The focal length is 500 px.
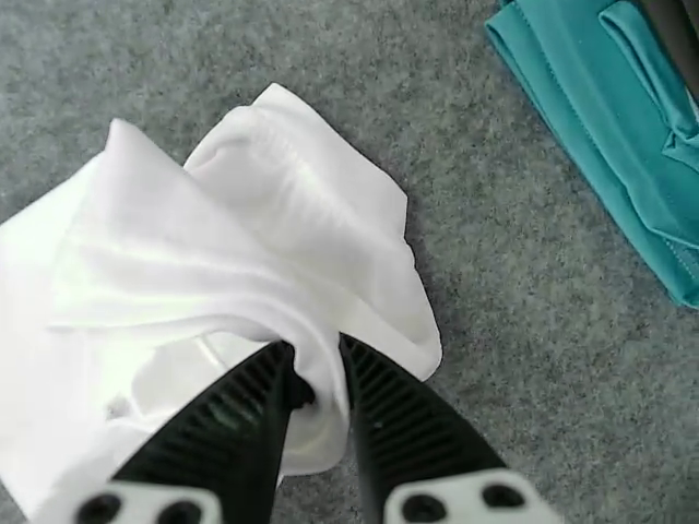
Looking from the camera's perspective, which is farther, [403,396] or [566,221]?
[566,221]

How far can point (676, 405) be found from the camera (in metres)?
0.214

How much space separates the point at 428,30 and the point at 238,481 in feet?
0.584

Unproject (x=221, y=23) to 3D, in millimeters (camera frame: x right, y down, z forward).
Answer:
(-45, -89, 192)

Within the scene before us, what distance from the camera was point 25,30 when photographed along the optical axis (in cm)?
18.8

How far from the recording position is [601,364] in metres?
0.211

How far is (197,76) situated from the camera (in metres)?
0.192

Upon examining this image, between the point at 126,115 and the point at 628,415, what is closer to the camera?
the point at 126,115

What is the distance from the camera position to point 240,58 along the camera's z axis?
0.193m

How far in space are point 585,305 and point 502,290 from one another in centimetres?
3.6

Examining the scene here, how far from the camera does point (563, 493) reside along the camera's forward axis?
0.699 feet

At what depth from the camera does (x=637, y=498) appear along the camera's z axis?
21.6 cm

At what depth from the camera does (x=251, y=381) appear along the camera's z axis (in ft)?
0.352

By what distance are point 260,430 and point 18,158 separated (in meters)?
0.160

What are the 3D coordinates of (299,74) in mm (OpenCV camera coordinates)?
(-15, -71, 194)

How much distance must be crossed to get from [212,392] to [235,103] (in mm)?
127

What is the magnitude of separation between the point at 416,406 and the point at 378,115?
0.131 m

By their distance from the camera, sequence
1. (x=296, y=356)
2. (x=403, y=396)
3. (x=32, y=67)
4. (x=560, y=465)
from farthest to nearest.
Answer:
(x=560, y=465), (x=32, y=67), (x=296, y=356), (x=403, y=396)

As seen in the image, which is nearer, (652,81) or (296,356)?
(296,356)

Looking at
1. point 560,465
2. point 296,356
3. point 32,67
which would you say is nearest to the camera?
point 296,356

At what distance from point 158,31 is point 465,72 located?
0.393ft

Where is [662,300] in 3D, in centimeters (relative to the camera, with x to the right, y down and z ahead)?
(13.7, 1.8, 21.0)

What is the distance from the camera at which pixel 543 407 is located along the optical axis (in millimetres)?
210
